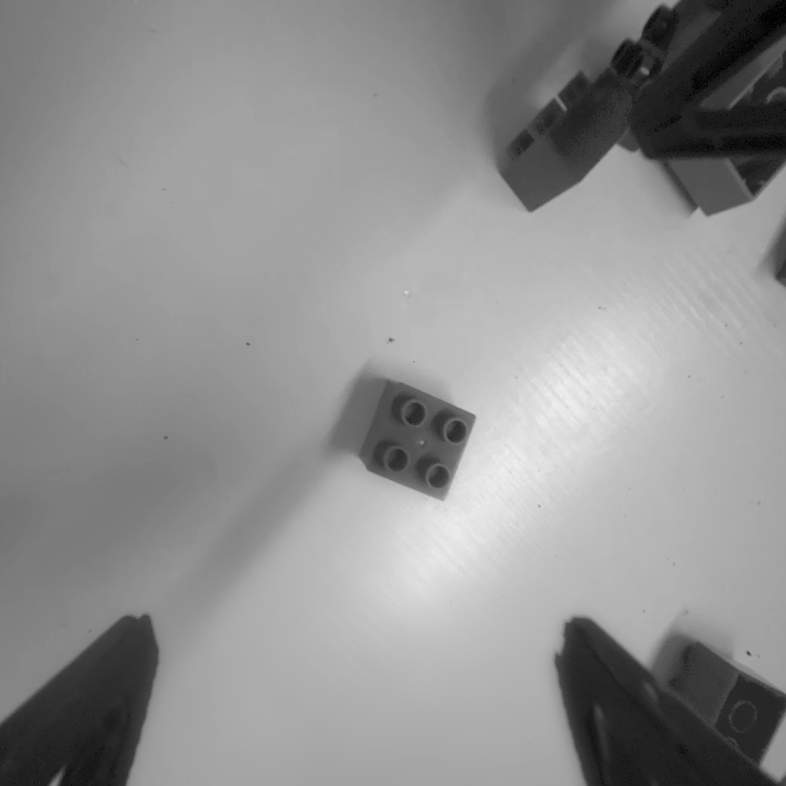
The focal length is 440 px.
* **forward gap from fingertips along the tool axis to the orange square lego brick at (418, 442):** 6.9cm.
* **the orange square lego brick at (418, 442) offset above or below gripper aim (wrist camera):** 0.3cm up.
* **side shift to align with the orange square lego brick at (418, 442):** 2.2cm right.
